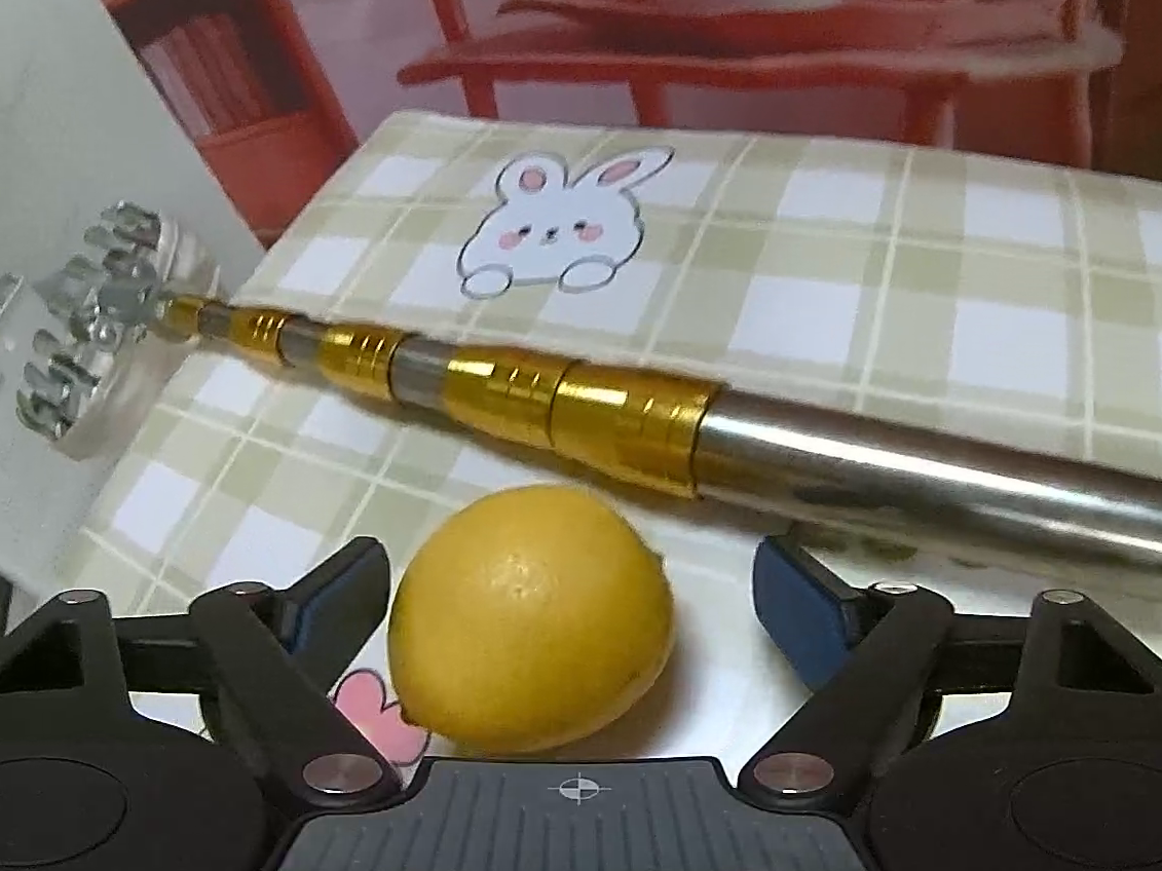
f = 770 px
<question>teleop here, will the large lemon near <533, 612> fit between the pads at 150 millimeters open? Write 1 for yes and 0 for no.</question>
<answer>1</answer>
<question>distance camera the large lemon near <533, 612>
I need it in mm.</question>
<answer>142</answer>
